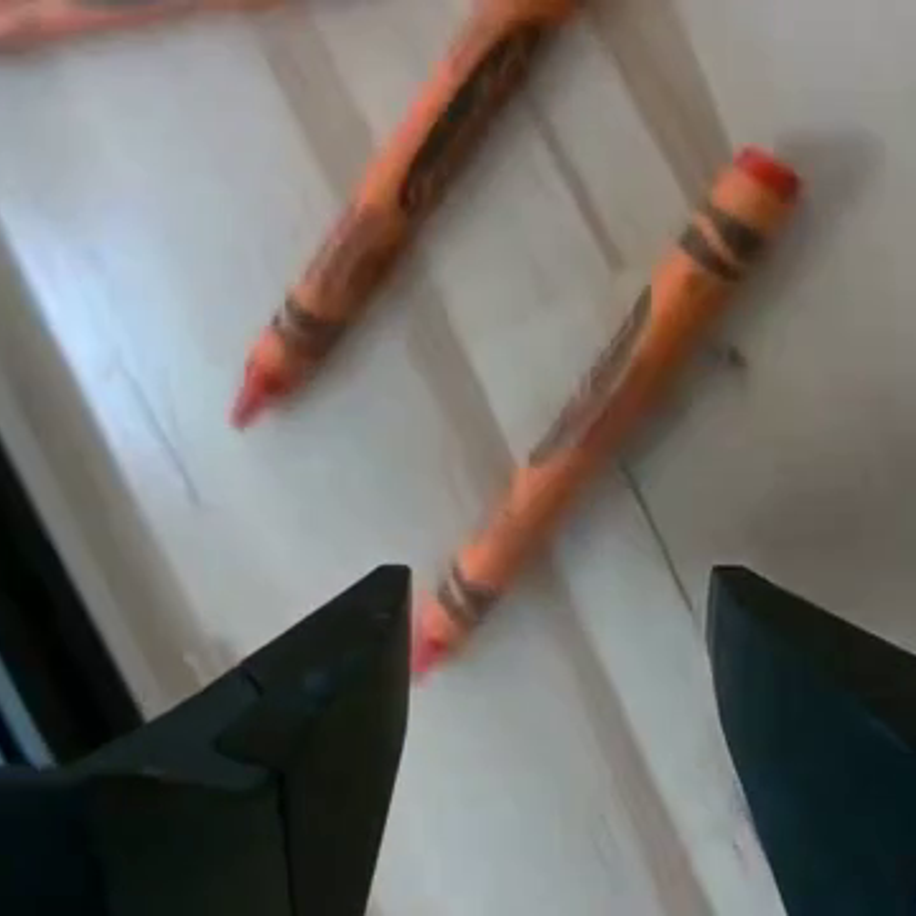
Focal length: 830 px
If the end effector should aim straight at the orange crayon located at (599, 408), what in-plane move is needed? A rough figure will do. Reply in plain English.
Slide 3 millimetres to the right and 26 millimetres up.
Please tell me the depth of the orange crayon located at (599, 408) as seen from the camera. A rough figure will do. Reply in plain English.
Depth: 104 millimetres.
